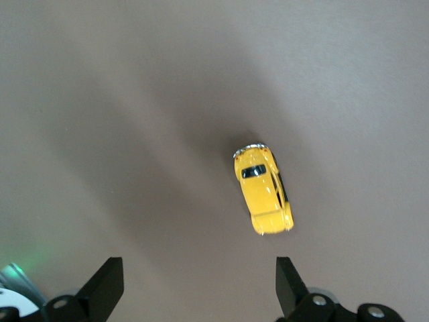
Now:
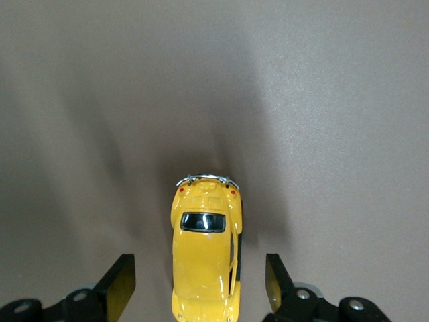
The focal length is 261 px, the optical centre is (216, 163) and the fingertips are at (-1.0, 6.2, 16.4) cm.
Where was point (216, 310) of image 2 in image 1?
[278, 219]
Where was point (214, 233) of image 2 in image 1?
[261, 175]
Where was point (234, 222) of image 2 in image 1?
[271, 166]
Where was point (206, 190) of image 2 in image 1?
[250, 154]
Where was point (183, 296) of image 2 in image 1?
[255, 215]
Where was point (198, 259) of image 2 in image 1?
[257, 192]
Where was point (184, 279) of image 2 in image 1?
[254, 205]
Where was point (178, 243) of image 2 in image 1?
[244, 187]
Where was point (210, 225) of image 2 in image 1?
[258, 171]
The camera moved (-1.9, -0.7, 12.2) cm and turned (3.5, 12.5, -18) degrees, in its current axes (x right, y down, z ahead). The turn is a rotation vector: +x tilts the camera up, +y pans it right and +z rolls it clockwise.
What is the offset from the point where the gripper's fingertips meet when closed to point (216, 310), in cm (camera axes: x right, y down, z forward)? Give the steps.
Match in image 1: (278, 219)
Lens distortion: small
With the camera's turn undone = (278, 219) rotated by (-3.5, -12.5, 18) degrees = (199, 242)
Shift in y = 242 - 310 = -68 px
Pixels from centre = 242 - 163 = 79 px
Depth = (focal length · move down - pixels from centre · move ahead) / shift = (261 · (-0.7) - 79 · 12.2) / (-68) = (-182.7 - 963.8) / (-68) = -1146.5 / (-68) = 16.9 cm
Right of the camera = (x - centre x) · depth / focal length = (216 - 216) · 16.9 / 261 = 0.0 cm
Down from the camera = (y - centre y) · depth / focal length = (310 - 163) · 16.9 / 261 = 9.5 cm
From the fingertips = (right, down, depth) - fingertips = (0.0, 9.5, 16.9) - (-1.0, 6.2, 16.4) = (1.0, 3.3, 0.5) cm
Is that point where the fingertips would close? no
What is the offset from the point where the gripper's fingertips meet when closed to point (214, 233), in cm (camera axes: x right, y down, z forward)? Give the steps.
Match in image 1: (261, 175)
Lens distortion: small
With the camera's turn undone = (261, 175) rotated by (-3.5, -12.5, 18) degrees = (196, 195)
Shift in y = 195 - 233 = -38 px
Pixels from centre = 195 - 163 = 32 px
Depth = (focal length · move down - pixels from centre · move ahead) / shift = (261 · (-0.7) - 32 · 12.2) / (-38) = (-182.7 - 390.4) / (-38) = -573.1 / (-38) = 15.1 cm
Right of the camera = (x - centre x) · depth / focal length = (214 - 216) · 15.1 / 261 = -0.1 cm
Down from the camera = (y - centre y) · depth / focal length = (233 - 163) · 15.1 / 261 = 4.0 cm
From the fingertips = (right, down, depth) - fingertips = (-0.1, 4.0, 15.1) - (-1.0, 6.2, 16.4) = (0.9, -2.2, -1.3) cm
Is that point where the fingertips would close? no
